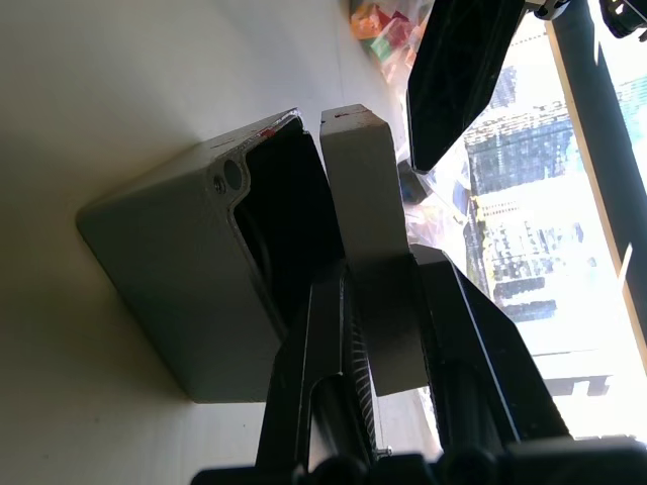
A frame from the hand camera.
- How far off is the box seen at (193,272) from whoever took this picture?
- 3.8 inches
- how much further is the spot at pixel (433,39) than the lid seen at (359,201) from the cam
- 1.8 inches
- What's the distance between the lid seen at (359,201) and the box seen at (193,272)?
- 1.7 inches
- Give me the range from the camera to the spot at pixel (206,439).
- 5.0 inches
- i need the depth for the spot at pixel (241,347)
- 4.1 inches
